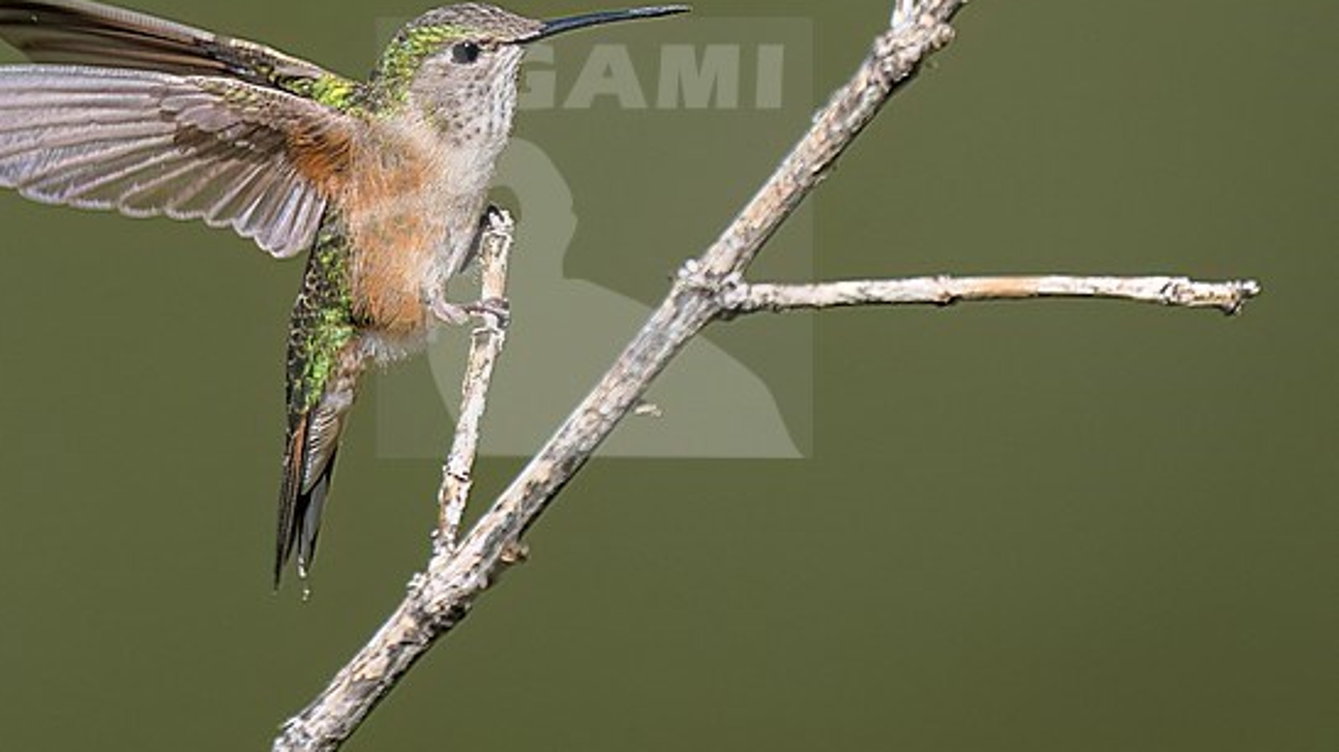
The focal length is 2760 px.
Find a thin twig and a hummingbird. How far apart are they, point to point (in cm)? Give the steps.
Thin twig: at (995, 292), depth ≈ 27.1 cm
Hummingbird: at (260, 170), depth ≈ 35.3 cm
Gap across the image ≈ 8.2 cm
Depth gap = 35.3 - 27.1 = 8.2 cm
Straight-line distance = √(gap across the image² + depth gap²) = √(8.2² + 8.2²) = 11.6 cm
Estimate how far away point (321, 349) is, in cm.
37.3
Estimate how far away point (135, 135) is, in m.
0.338
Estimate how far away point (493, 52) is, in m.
0.347
